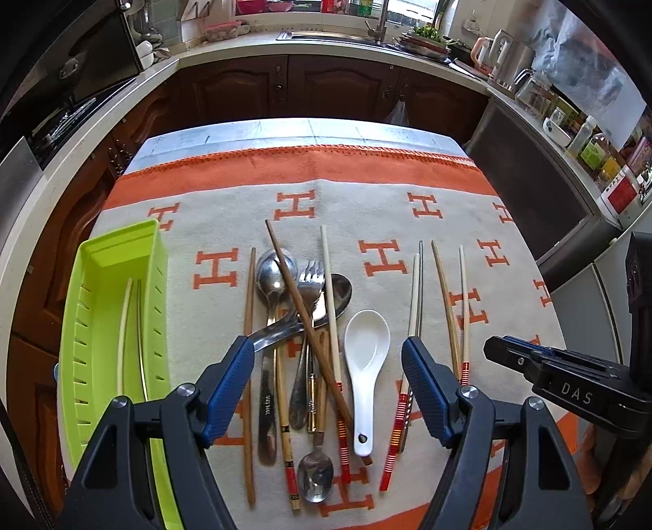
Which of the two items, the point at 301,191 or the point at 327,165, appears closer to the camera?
the point at 301,191

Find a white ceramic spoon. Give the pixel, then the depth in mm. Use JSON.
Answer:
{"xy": [367, 347], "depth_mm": 209}

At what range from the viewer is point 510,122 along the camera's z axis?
53.9 centimetres

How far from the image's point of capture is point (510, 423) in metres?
0.056

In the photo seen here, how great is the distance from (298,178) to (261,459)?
31.1 cm

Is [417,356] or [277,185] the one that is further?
[277,185]

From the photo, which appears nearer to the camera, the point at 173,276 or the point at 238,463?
the point at 238,463

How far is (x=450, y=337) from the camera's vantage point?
0.222 m

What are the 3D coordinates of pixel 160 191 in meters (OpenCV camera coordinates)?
(-0.225, -0.117, 0.277)

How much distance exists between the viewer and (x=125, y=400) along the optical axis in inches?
2.40

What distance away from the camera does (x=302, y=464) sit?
15.4 cm

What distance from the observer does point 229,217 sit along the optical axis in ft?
0.869

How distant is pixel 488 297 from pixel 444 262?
7.1 cm

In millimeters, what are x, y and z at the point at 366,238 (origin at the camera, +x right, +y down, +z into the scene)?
(46, -42, 270)

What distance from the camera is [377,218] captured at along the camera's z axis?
0.287m

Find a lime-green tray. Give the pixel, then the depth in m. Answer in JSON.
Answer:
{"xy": [122, 237], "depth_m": 0.197}

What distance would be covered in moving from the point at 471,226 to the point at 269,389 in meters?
0.321

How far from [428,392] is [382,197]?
0.884ft

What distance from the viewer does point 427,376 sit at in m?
0.087
